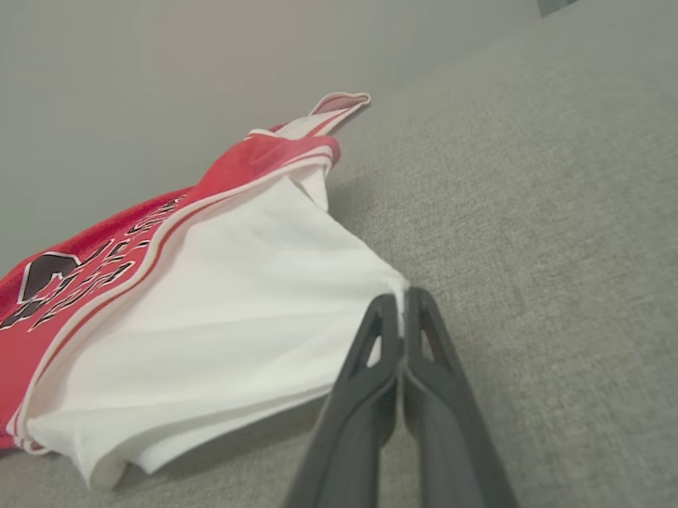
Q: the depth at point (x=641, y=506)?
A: 0.072m
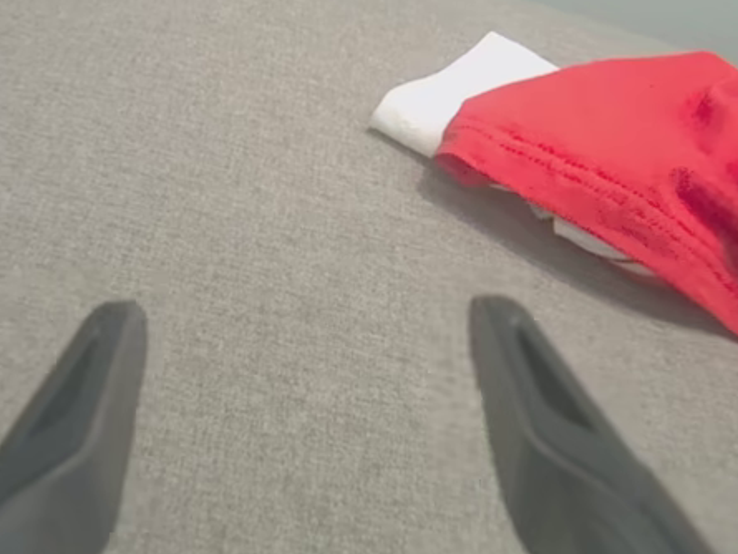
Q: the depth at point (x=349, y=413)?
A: 0.211m
